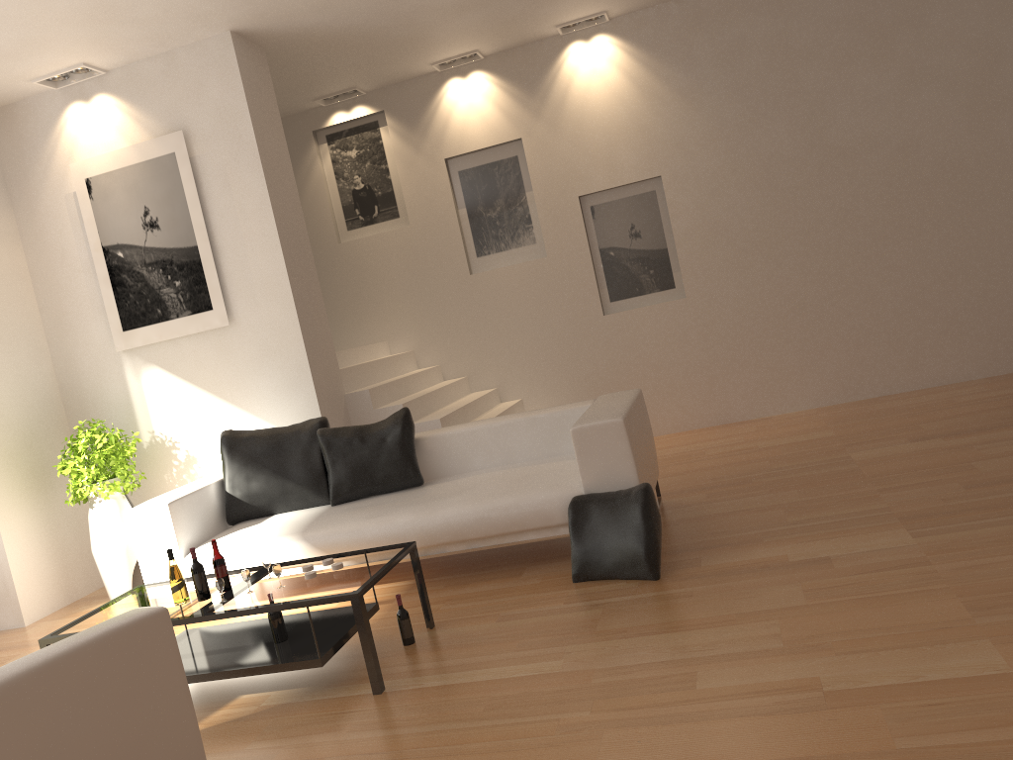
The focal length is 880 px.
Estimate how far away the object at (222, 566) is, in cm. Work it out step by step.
Opposite edges: (213, 539), (226, 593)
Physical span ~ 25.5 cm
Span in pixels = sqrt((226 - 213)**2 + (593 - 539)**2) = 56 px
Distance from the camera = focal length * physical span / span in pixels = 880 * 25.5 / 56 = 400.7 cm
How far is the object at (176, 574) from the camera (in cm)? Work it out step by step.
Opposite edges: (169, 549), (182, 604)
Physical span ~ 25.8 cm
Span in pixels = sqrt((182 - 169)**2 + (604 - 549)**2) = 57 px
Distance from the camera = focal length * physical span / span in pixels = 880 * 25.8 / 57 = 398.3 cm
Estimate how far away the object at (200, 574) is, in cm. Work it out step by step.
Opposite edges: (192, 547), (205, 600)
Physical span ~ 24.8 cm
Span in pixels = sqrt((205 - 192)**2 + (600 - 547)**2) = 55 px
Distance from the camera = focal length * physical span / span in pixels = 880 * 24.8 / 55 = 396.8 cm
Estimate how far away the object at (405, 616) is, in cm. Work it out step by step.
Opposite edges: (397, 594), (409, 645)
Physical span ~ 24.3 cm
Span in pixels = sqrt((409 - 397)**2 + (645 - 594)**2) = 52 px
Distance from the camera = focal length * physical span / span in pixels = 880 * 24.3 / 52 = 411.2 cm
